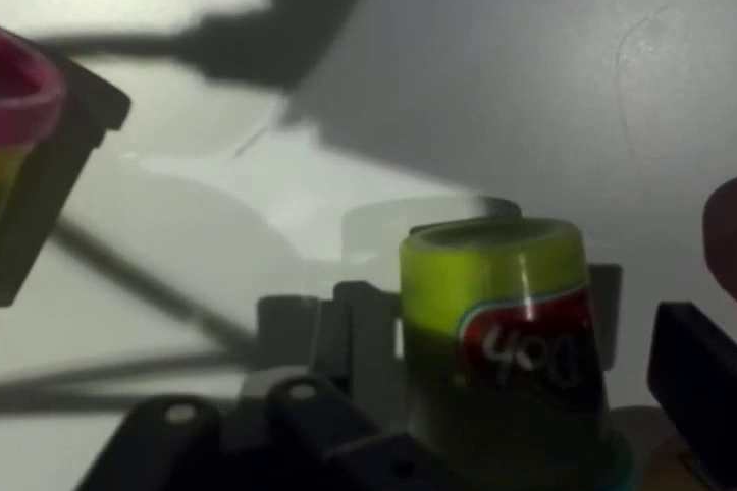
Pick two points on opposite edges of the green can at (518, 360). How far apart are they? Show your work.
Actual span ≈ 3.9 cm
Opposite edges: (401, 377), (597, 350)
Span in the image = √((597 - 401)² + (377 - 350)²) = 198 px
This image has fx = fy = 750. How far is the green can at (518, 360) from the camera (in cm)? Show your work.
Depth = focal length · actual span / span in the image = 750 · 3.9 / 198 = 14.8 cm
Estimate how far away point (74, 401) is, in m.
0.178
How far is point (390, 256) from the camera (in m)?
0.174
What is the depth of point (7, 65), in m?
0.145
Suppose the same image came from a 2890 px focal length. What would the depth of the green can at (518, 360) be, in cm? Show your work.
Depth = focal length · actual span / span in the image = 2890 · 3.9 / 198 = 56.9 cm
